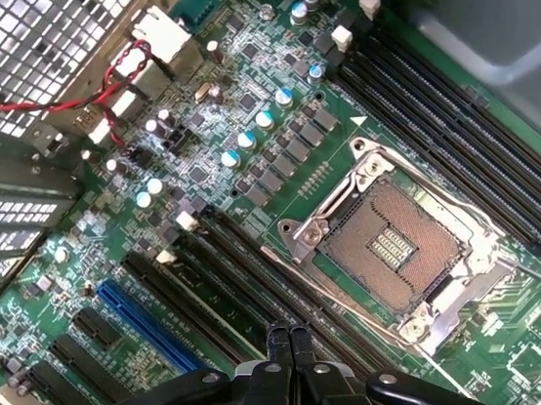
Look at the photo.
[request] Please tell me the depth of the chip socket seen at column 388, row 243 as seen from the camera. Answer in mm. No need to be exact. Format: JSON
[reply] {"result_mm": 195}
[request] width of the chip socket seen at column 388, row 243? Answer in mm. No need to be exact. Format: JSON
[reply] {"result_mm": 58}
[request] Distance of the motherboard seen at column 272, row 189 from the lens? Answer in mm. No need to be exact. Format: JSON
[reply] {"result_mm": 194}
